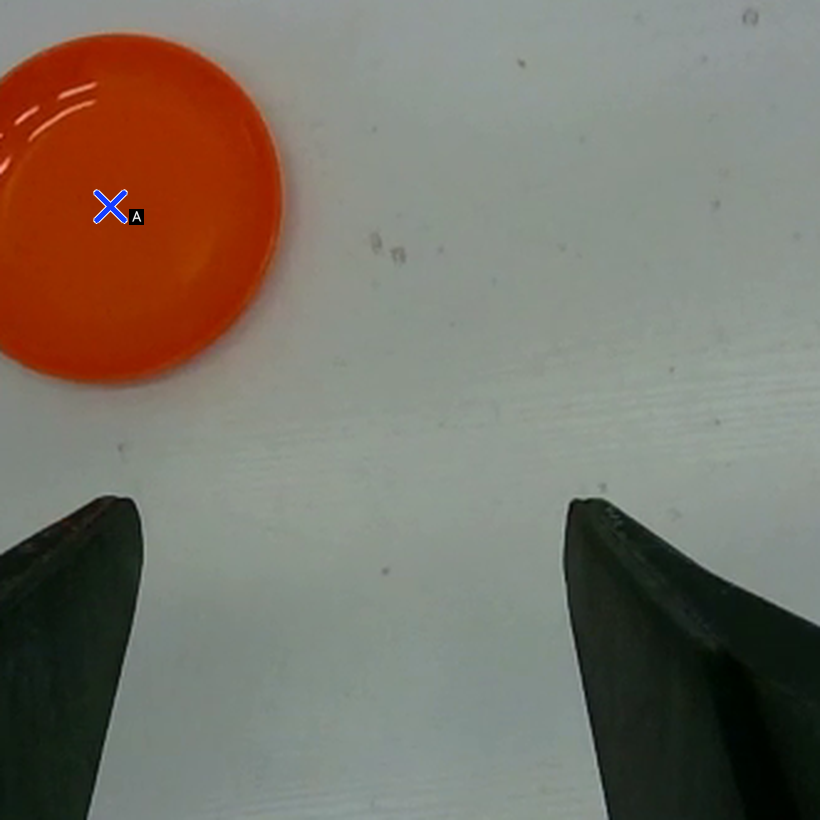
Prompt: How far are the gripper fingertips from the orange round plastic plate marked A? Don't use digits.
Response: Three hundred two millimetres.

